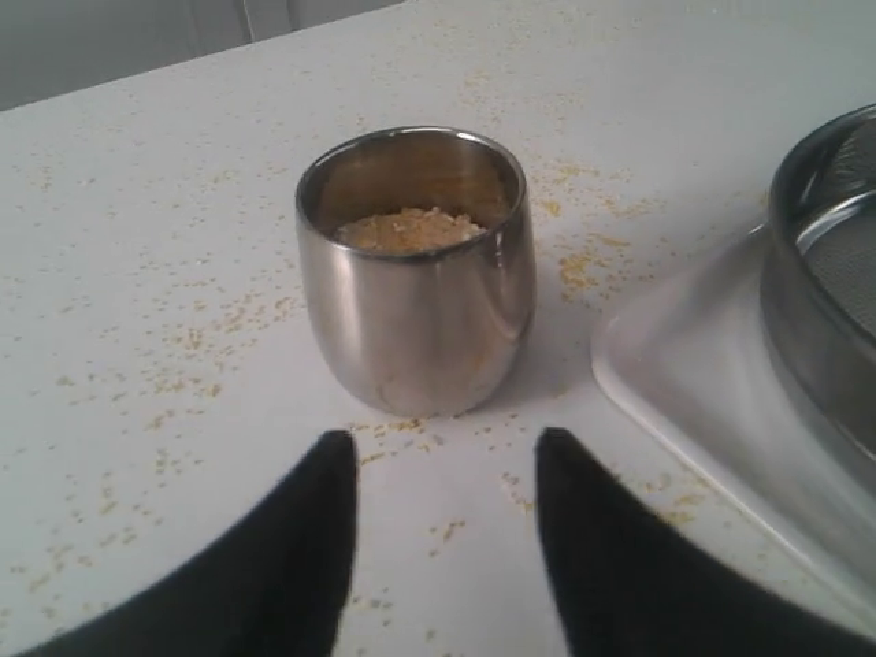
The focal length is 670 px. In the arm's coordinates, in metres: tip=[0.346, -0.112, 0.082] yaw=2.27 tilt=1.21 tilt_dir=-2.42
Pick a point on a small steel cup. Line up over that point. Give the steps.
Small steel cup: pixel (420, 334)
Spot straight below the gripper: below the picture
Gap right in the picture ≈ -0.009 m
Gap up in the picture ≈ 0.066 m
Picture right, in the arm's axes = (cos(yaw), sin(yaw)) = (cos(2.27), sin(2.27)) = (-0.644, 0.765)
Picture up, in the arm's axes = (-sin(yaw), cos(yaw)) = (-0.765, -0.644)
Move = gap right × picture right + gap up × picture up = -0.009 × (-0.644, 0.765) + 0.066 × (-0.765, -0.644) = (-0.045, -0.049) m
Goal = tip + move = (0.346, -0.112) + (-0.045, -0.049) = (0.301, -0.161) m
Length of the move = √((-0.045)² + (-0.049)²) = 0.067 m
Lined up already (within 0.02 m)? 0.067 ≥ 0.02, so no
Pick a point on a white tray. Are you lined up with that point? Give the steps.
White tray: pixel (682, 355)
Spot straight below the gripper: below the picture
Gap right in the picture ≈ 0.080 m
Gap up in the picture ≈ 0.096 m
Picture right, in the arm's axes = (cos(yaw), sin(yaw)) = (cos(2.27), sin(2.27)) = (-0.644, 0.765)
Picture up, in the arm's axes = (-sin(yaw), cos(yaw)) = (-0.765, -0.644)
Move = gap right × picture right + gap up × picture up = 0.080 × (-0.644, 0.765) + 0.096 × (-0.765, -0.644) = (-0.125, -0.001) m
Goal = tip + move = (0.346, -0.112) + (-0.125, -0.001) = (0.221, -0.113) m
Length of the move = √((-0.125)² + (-0.001)²) = 0.125 m
Lined up (within 0.02 m)? 0.125 ≥ 0.02, so no
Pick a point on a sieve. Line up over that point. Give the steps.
Sieve: pixel (819, 163)
Spot straight below the gripper: below the picture
Gap right in the picture ≈ 0.138 m
Gap up in the picture ≈ 0.155 m
Picture right, in the arm's axes = (cos(yaw), sin(yaw)) = (cos(2.27), sin(2.27)) = (-0.644, 0.765)
Picture up, in the arm's axes = (-sin(yaw), cos(yaw)) = (-0.765, -0.644)
Move = gap right × picture right + gap up × picture up = 0.138 × (-0.644, 0.765) + 0.155 × (-0.765, -0.644) = (-0.207, 0.006) m
Goal = tip + move = (0.346, -0.112) + (-0.207, 0.006) = (0.139, -0.106) m
Length of the move = √((-0.207)² + 0.006²) = 0.207 m
Lined up already (within 0.02 m)? 0.207 ≥ 0.02, so no
